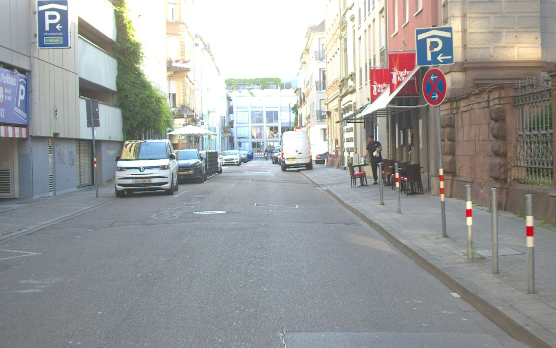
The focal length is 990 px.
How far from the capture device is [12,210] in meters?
24.0

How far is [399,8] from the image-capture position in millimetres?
35240

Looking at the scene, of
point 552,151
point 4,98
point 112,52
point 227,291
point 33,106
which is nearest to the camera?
point 227,291

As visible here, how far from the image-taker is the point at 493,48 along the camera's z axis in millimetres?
24100

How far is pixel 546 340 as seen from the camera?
7.53m

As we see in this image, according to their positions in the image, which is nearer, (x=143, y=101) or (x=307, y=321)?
(x=307, y=321)

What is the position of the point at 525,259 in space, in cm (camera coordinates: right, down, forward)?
(303, 107, 1204)

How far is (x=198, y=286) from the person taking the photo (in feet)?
35.1

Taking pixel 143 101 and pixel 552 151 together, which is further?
pixel 143 101

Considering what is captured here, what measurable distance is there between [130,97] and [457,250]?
121ft

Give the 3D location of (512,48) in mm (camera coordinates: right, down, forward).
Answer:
(5732, -2940, 24078)

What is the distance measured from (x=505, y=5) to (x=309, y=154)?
137ft

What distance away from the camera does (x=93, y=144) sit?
4201 cm

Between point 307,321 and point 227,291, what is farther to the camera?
point 227,291

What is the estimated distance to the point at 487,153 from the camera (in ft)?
71.3

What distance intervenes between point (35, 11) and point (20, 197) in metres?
5.67

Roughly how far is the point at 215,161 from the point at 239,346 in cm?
4488

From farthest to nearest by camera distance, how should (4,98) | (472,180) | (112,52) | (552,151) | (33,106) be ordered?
(112,52), (33,106), (4,98), (472,180), (552,151)

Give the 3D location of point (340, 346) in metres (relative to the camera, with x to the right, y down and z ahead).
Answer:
(0.49, 1.33, 7.57)

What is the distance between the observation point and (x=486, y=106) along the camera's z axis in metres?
21.7

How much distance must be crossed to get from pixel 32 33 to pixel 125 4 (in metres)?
19.1

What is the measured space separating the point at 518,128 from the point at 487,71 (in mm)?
5359

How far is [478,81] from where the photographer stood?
79.2ft
